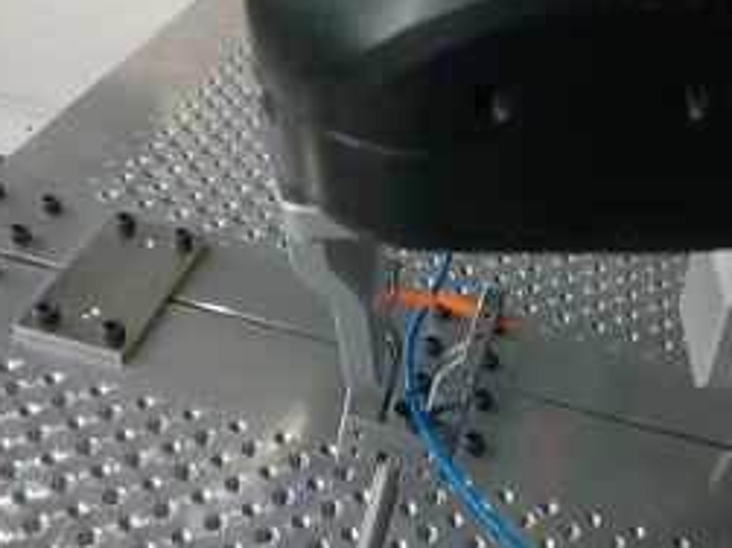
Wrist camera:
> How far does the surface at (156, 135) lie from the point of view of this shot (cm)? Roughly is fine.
The surface at (156, 135) sits about 57 cm away.
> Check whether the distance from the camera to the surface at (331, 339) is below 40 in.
Yes
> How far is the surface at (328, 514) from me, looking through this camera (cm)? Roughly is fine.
Somewhere near 36 cm.
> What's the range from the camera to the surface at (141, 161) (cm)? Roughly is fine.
About 55 cm from the camera.
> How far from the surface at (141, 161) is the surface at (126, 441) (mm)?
About 219 mm apart.
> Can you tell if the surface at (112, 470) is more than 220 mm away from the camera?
Yes
